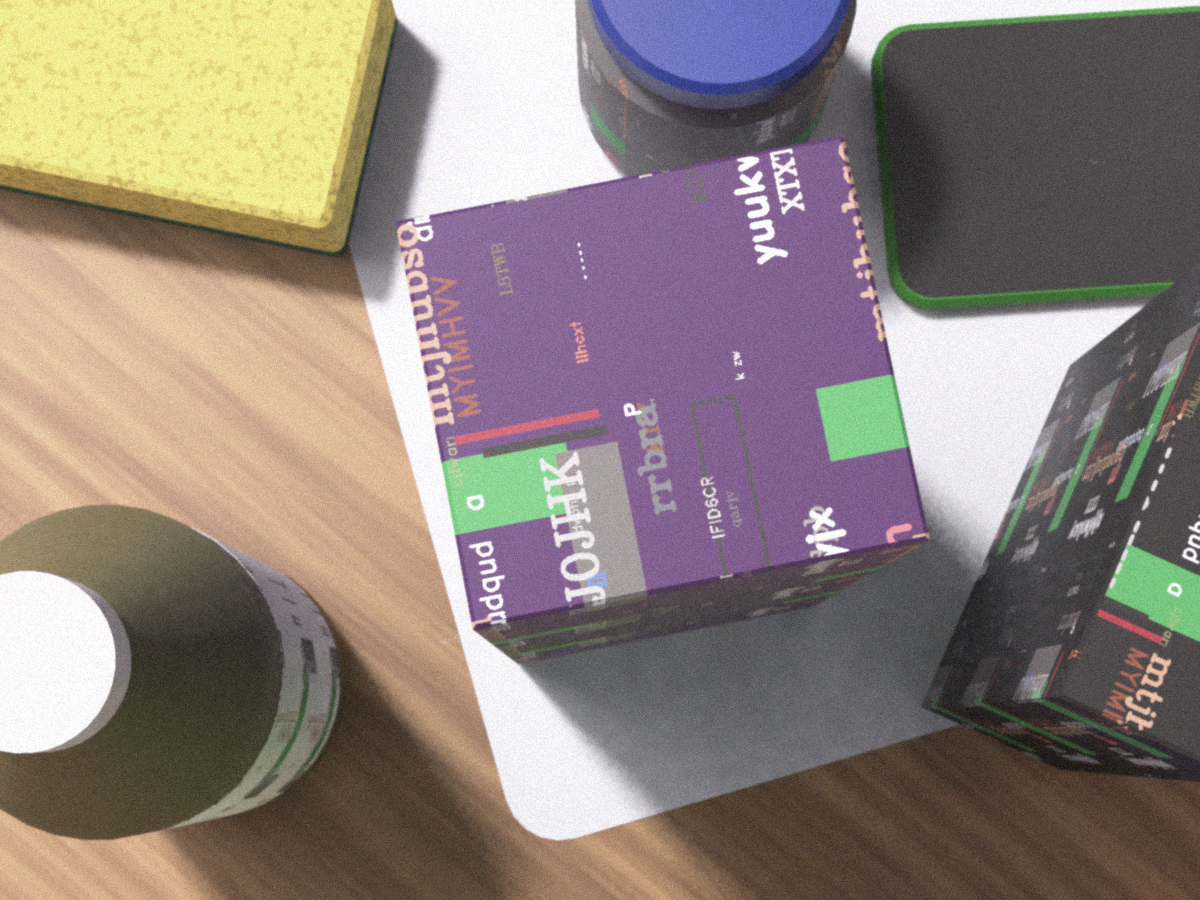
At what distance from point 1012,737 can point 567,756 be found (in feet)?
0.361

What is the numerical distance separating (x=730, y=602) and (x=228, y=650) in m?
0.100

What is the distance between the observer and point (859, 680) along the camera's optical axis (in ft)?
1.873

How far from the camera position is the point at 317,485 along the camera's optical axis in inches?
22.72

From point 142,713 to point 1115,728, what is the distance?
0.566 ft

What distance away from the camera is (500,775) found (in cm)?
56.8

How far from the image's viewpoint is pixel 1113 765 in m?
0.485

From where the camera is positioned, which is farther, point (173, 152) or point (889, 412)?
point (173, 152)

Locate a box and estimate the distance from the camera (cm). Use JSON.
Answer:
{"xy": [662, 400], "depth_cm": 37.6}

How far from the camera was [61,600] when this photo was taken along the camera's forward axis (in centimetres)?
38.1

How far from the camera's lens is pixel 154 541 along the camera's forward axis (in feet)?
1.412

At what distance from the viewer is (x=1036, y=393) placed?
580mm

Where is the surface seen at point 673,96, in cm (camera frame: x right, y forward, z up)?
(1.6, 50.0, 7.7)

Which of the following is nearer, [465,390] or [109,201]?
[465,390]

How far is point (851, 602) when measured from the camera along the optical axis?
573 millimetres

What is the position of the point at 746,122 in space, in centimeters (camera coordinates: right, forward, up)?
(3.3, 50.9, 7.3)

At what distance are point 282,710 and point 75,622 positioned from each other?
0.088 m
